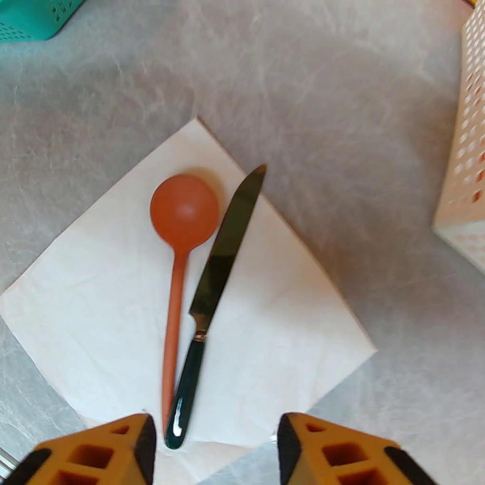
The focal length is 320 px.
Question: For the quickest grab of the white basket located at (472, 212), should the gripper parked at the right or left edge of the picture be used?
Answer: right

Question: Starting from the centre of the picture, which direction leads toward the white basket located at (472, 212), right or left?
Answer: right

